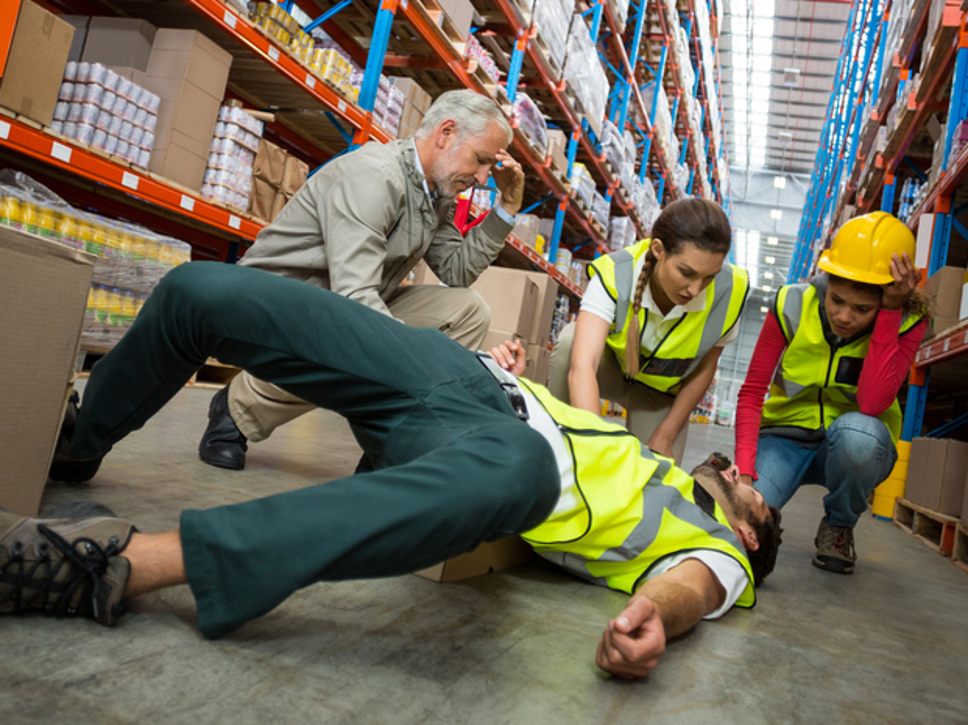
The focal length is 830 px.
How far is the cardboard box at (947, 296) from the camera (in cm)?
482.0
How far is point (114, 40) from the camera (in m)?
4.21
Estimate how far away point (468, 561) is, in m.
1.97
